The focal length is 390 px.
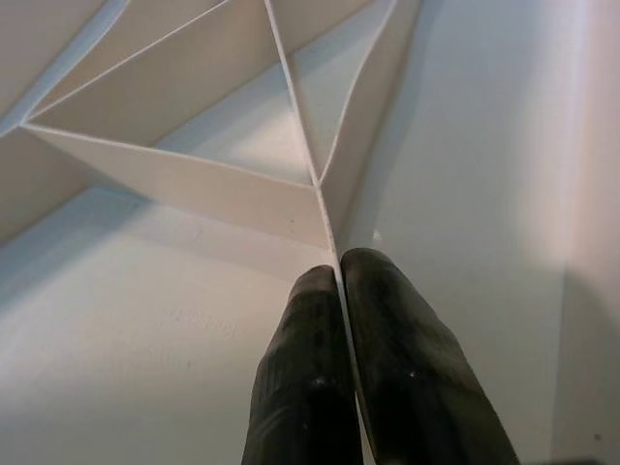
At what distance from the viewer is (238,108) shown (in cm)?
17.6

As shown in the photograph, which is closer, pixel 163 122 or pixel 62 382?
pixel 62 382

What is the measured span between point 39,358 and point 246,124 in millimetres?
113

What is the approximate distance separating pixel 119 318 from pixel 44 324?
2.7cm

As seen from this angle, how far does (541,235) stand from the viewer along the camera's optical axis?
4.76 inches

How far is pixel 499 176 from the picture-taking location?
0.448 feet

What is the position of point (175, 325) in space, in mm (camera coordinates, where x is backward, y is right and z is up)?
(-119, -40, -29)

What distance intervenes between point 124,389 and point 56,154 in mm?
90

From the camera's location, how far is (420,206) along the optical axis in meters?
0.133

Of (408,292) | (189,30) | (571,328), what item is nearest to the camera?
(408,292)

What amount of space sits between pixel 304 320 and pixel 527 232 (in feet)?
0.286

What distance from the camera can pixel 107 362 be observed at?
117 mm

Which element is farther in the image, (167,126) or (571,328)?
(167,126)

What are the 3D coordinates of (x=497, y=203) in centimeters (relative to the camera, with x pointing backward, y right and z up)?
(-13.0, 6.2, 0.8)

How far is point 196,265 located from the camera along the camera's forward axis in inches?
5.11

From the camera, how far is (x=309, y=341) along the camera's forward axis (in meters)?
0.066

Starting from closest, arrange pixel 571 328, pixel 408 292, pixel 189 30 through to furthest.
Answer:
1. pixel 408 292
2. pixel 571 328
3. pixel 189 30

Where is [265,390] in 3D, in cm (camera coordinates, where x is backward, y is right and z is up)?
(-6.2, -0.7, -2.6)

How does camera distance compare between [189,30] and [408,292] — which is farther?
[189,30]

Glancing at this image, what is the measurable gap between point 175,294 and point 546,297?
0.110 meters

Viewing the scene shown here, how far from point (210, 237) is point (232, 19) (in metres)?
0.094

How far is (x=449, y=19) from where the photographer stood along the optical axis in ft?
0.621

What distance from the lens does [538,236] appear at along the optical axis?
0.121 metres
